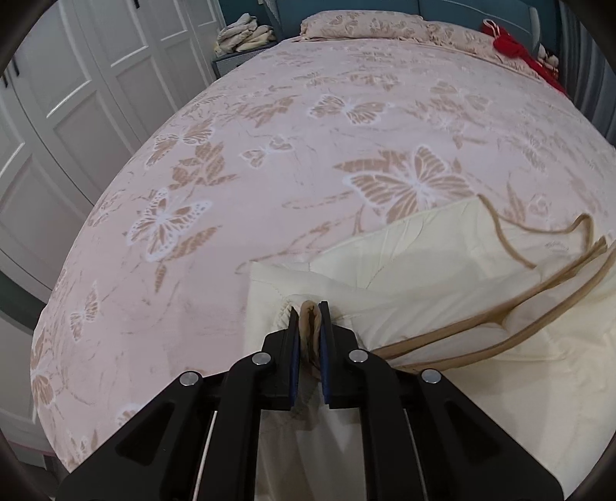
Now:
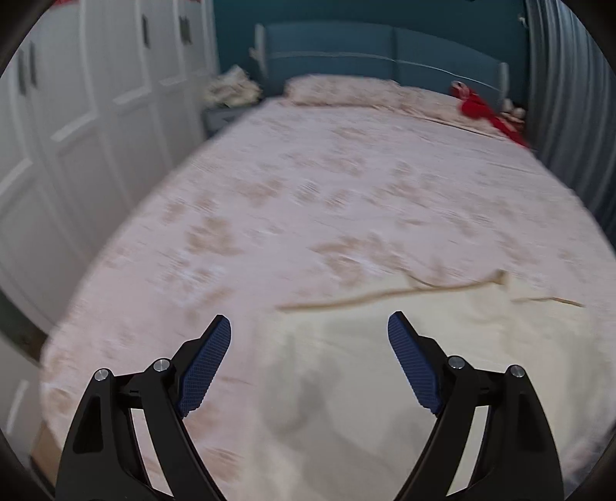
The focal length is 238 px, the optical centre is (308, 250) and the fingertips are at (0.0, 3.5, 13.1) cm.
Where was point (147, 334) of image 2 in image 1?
[109, 301]
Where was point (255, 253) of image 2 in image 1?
[253, 176]
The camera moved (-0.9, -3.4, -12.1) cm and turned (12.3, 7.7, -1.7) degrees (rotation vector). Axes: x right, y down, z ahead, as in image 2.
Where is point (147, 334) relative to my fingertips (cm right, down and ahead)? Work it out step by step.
Match in image 1: (109, 301)
Lens distortion: too large to triangulate
Estimated depth ~ 25.7 cm
Right of the camera ~ -22.2 cm
Down from the camera ~ 11.6 cm
From the fingertips = (right, down, depth) - fingertips = (-22.2, 11.6, 25.7) - (0.0, 3.5, 13.1) = (-22.2, 8.1, 12.6) cm
If I closed now, would that point be between the fingertips? no
